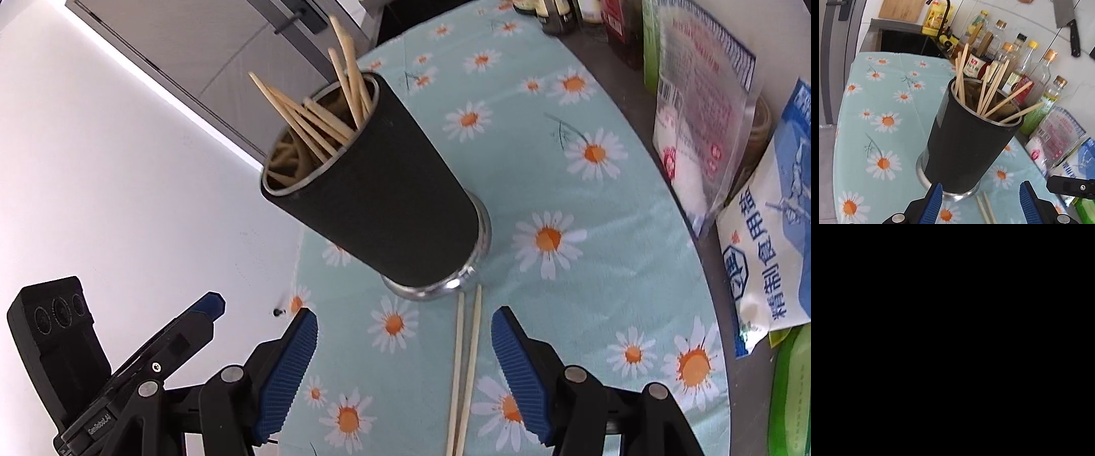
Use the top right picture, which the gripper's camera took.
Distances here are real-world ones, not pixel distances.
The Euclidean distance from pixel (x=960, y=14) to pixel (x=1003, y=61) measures 69 centimeters.
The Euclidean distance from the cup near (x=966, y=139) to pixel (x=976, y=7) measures 93 centimeters.
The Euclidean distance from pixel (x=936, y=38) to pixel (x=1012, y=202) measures 97 centimeters.
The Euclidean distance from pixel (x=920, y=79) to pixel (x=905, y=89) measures 9 centimeters.
